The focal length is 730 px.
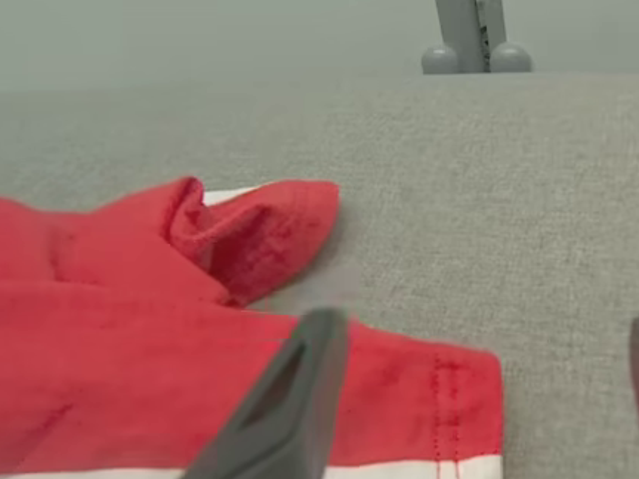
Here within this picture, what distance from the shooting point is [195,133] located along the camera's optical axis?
16.16 inches

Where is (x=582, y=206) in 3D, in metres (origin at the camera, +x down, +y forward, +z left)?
(-0.014, 0.269, -0.100)

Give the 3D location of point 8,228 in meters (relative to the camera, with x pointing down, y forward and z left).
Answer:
(-0.003, 0.247, 0.092)

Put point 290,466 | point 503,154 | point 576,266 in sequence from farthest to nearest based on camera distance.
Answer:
point 503,154 → point 576,266 → point 290,466

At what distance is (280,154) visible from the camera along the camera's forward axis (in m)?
0.36

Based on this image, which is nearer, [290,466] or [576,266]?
[290,466]

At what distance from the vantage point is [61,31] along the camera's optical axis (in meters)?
0.91

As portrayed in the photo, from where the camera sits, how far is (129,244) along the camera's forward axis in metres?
0.24

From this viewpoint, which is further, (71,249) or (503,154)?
(503,154)

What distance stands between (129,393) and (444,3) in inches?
22.96

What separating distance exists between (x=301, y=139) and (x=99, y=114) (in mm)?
152

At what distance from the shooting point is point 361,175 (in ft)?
1.08

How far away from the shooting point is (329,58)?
0.78 m

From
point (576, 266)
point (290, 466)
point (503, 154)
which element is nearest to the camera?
point (290, 466)

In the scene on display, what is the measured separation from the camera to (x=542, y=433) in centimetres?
19.3

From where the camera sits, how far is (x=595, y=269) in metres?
0.24

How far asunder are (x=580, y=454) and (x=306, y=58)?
660 mm

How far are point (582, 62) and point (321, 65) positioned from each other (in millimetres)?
271

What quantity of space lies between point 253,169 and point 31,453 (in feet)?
0.61

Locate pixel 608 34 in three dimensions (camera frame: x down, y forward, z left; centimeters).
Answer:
(-18.9, 63.3, -25.9)

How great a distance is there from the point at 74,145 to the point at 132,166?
0.06m

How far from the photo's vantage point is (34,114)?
502 mm
